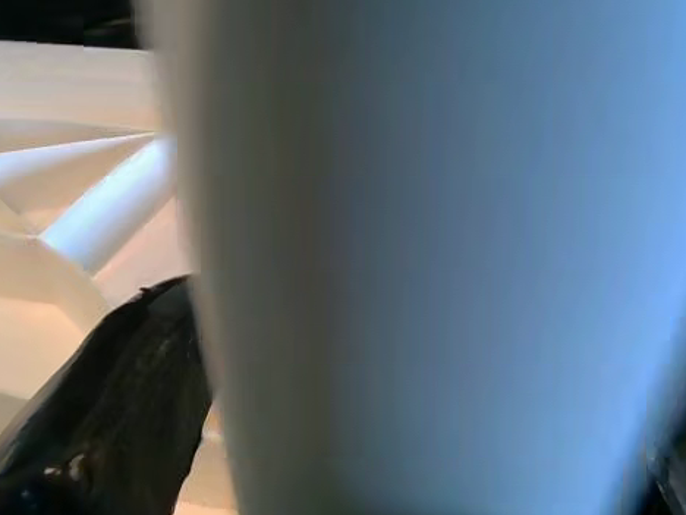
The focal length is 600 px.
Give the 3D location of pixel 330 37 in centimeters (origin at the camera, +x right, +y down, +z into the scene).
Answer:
(-0.1, -2.0, 5.3)

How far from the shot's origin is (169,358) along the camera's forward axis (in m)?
0.071

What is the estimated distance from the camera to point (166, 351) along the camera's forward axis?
7.1cm

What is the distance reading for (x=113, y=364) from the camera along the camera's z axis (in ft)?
0.218

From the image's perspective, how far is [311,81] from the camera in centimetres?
5.6

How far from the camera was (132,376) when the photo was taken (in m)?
0.067

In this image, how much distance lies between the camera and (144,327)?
7.1 cm

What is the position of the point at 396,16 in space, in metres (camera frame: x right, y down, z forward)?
(0.005, -0.021, 0.051)

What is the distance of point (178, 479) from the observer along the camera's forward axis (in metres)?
0.076

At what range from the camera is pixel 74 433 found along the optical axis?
0.061m

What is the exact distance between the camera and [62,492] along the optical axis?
0.059 metres
